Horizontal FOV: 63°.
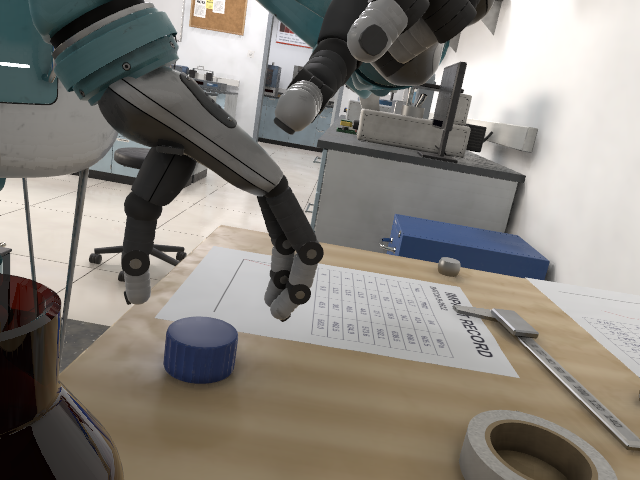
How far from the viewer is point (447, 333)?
48.0cm

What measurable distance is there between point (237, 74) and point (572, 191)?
596.7 cm

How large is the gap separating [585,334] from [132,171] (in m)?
4.038

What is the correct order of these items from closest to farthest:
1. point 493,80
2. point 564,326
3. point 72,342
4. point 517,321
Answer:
point 517,321 → point 564,326 → point 72,342 → point 493,80

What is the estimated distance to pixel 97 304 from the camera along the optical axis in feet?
6.841

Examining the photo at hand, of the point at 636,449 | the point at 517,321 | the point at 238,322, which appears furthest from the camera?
the point at 517,321

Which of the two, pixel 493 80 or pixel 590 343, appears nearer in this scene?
pixel 590 343

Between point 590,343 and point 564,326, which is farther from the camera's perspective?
point 564,326

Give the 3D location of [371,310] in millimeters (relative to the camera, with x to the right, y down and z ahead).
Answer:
(50, 68, 505)

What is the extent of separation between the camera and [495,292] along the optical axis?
626mm

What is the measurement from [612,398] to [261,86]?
6.726m

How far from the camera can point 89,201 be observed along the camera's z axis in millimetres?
3541

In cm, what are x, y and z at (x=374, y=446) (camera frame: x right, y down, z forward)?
(3.2, 12.1, 30.5)

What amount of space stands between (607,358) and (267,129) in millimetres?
8791

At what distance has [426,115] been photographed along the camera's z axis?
2618mm

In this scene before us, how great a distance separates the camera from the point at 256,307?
1.532 ft

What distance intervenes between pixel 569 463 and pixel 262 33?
6.890 m

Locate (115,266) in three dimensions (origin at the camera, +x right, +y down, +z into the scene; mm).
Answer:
(-981, 127, 2501)

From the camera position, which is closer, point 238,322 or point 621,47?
point 238,322

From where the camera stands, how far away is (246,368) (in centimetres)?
36.5

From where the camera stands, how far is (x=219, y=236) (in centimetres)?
65.9

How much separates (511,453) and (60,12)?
345mm

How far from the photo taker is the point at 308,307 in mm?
487
